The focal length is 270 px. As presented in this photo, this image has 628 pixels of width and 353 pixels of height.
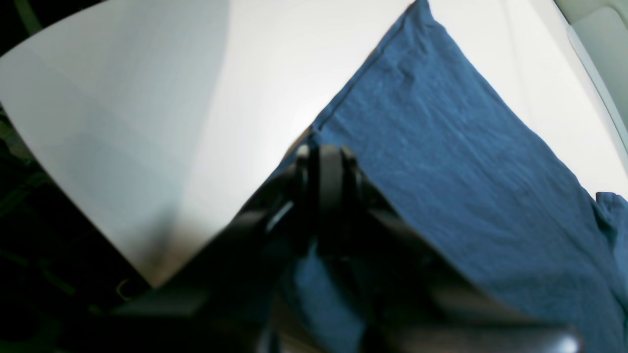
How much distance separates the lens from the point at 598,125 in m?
0.483

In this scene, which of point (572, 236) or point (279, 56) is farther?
point (572, 236)

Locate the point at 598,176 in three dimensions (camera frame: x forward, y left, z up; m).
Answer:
(0.431, -0.461, 0.004)

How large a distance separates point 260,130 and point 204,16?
0.106 meters

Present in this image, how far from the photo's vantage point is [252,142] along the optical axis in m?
0.209

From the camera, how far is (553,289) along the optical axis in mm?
312

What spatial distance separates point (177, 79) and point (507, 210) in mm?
361

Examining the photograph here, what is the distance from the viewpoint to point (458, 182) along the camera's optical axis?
0.946 ft

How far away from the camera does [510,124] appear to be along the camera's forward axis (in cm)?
35.7

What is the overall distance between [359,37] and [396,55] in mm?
47

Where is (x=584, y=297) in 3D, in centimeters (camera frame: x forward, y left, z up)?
(33.2, -33.8, -15.0)

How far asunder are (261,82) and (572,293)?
0.438 m

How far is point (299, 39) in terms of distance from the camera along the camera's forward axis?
0.252 metres

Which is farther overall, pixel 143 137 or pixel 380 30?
pixel 380 30

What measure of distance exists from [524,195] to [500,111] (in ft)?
0.375

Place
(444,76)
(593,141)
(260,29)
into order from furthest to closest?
(593,141) → (444,76) → (260,29)

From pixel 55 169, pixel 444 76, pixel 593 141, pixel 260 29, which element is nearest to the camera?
pixel 55 169

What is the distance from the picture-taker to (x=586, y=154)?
0.432 metres

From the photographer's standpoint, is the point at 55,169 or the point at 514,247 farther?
the point at 514,247

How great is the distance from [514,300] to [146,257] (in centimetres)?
34.5

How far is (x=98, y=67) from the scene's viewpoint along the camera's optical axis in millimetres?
178

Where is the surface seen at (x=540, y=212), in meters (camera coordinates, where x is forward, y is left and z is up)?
(0.335, -0.281, -0.042)

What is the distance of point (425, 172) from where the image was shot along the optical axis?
0.272m
